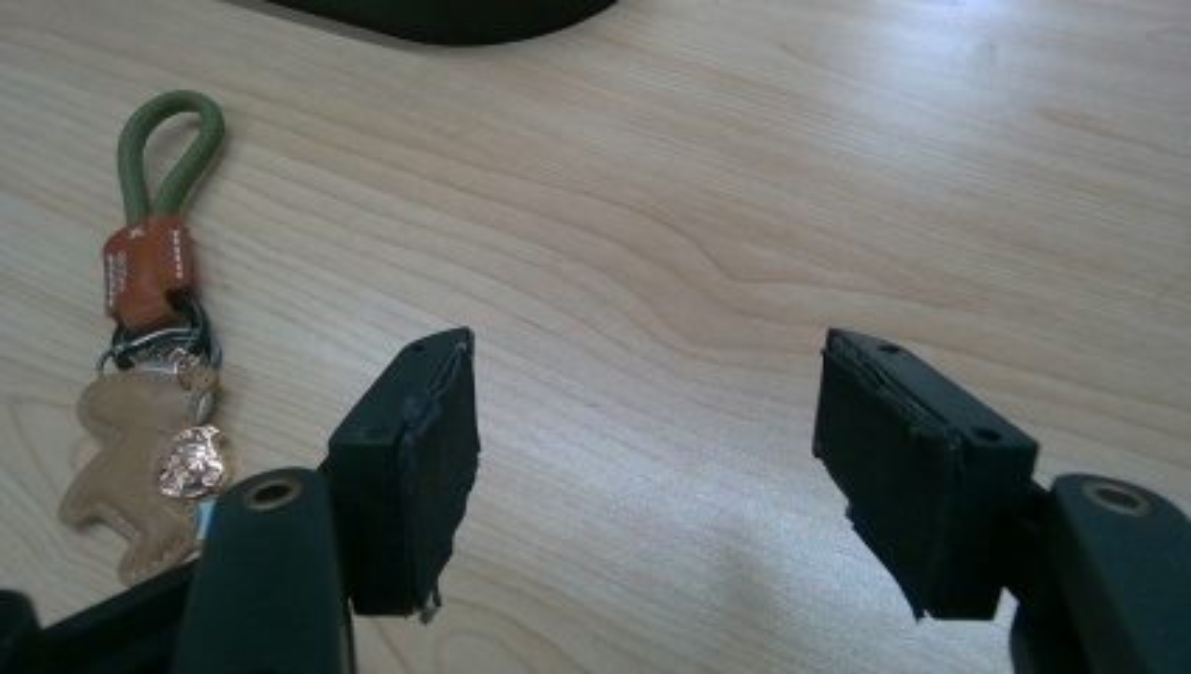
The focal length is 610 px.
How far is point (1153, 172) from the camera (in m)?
0.19
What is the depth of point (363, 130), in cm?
22.3
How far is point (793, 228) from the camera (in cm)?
18.8
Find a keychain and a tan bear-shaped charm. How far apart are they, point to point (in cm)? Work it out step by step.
Keychain: pixel (155, 476), depth: about 15.3 cm
Tan bear-shaped charm: pixel (141, 402), depth: about 16.1 cm
Gap across the image: about 2.0 cm
Depth gap = 16.1 - 15.3 = 0.8 cm
Distance = sqrt(gap across the image^2 + depth gap^2) = sqrt(2.0^2 + 0.8^2) = 2.2 cm
